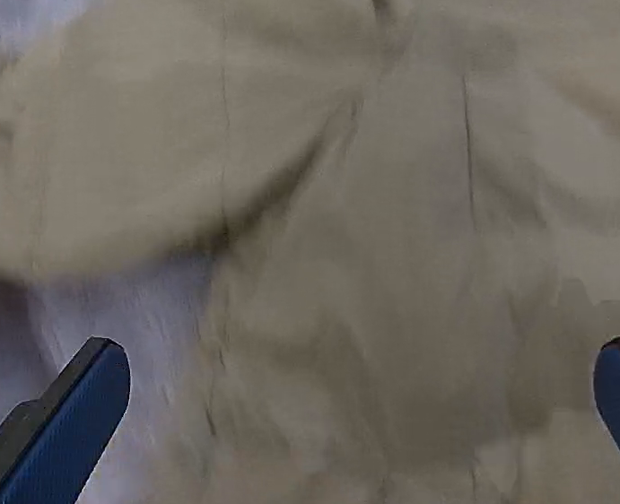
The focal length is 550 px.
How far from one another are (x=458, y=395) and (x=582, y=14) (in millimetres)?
130

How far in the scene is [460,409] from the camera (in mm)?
159

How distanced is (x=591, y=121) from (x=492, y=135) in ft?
0.106

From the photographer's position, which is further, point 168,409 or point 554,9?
point 168,409

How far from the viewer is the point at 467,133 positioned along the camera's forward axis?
0.545ft

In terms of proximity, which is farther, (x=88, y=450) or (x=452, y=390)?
(x=452, y=390)

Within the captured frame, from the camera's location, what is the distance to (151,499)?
0.691 feet

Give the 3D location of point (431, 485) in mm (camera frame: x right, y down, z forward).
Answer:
(35, 73, 156)

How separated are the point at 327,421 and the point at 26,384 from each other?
7.41 inches

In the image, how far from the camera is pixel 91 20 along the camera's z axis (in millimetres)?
260

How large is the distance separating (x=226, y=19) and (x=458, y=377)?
16.8 cm

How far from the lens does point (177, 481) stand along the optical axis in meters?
0.204

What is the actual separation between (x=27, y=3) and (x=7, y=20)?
0.070ft

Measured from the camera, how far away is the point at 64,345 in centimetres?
26.3

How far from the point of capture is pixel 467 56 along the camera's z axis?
170 mm

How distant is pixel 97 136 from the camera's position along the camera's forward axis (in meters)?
0.238

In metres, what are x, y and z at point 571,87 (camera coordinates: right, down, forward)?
(0.082, -0.050, 0.154)

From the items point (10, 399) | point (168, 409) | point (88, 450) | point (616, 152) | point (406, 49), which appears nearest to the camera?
point (88, 450)

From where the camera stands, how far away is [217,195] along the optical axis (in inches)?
8.12

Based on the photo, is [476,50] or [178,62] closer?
[476,50]

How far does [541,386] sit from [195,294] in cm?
14.3

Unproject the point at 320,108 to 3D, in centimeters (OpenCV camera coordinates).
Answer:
(0.4, -5.1, 19.2)

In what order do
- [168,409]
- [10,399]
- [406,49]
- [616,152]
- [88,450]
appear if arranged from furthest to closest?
[10,399]
[168,409]
[406,49]
[616,152]
[88,450]
